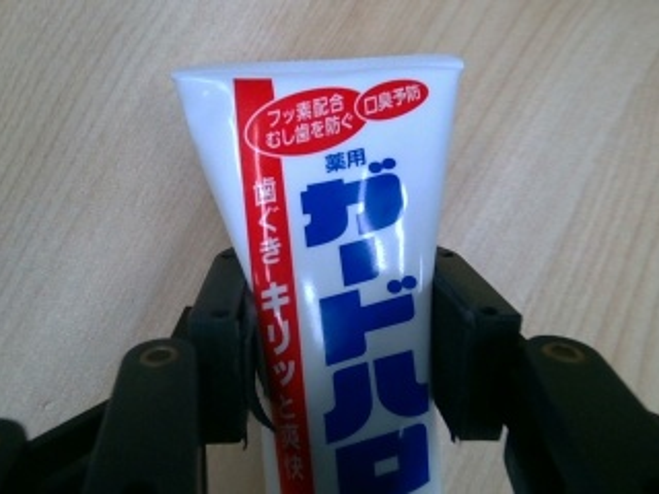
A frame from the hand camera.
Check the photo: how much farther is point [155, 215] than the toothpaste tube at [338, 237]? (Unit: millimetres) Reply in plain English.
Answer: Something like 36 millimetres.
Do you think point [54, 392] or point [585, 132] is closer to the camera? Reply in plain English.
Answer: It looks like point [54, 392] is nearer.
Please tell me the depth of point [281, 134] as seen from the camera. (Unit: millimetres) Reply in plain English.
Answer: The depth is 70 millimetres.
